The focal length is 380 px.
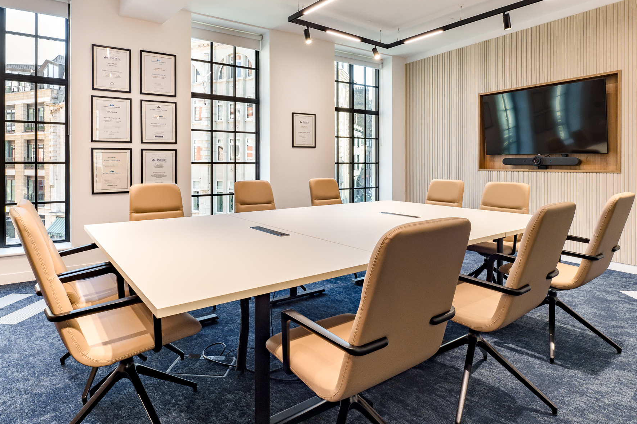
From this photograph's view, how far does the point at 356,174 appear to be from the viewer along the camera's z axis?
24.9 ft

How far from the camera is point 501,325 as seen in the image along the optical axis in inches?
71.9

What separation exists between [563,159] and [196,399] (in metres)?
5.35

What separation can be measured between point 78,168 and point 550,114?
619cm

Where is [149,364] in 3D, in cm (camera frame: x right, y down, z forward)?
(-109, 97, 253)

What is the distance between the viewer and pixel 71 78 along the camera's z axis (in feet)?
14.0

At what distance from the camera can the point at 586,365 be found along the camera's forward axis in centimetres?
251

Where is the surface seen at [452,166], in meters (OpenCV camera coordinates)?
(2.38, -0.83, 6.76)

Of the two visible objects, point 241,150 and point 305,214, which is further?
point 241,150

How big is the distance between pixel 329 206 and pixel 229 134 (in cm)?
263

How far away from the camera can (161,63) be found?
4.83 metres

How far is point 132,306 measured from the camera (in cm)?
209

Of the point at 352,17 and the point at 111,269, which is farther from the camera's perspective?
the point at 352,17

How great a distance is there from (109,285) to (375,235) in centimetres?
173

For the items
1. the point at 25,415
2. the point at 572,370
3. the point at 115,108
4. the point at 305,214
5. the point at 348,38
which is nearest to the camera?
the point at 25,415

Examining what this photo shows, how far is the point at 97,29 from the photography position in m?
4.37

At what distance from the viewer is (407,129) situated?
7.61 m

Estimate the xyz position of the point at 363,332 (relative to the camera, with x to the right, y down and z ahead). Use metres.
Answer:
(0.14, 0.37, 1.23)

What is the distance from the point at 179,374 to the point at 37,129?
375 centimetres

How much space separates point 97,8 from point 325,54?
3394 millimetres

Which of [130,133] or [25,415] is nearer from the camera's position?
[25,415]

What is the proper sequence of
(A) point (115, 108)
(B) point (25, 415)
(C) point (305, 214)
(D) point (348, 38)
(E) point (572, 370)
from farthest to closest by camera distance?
(D) point (348, 38) → (A) point (115, 108) → (C) point (305, 214) → (E) point (572, 370) → (B) point (25, 415)

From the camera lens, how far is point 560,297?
3888 mm
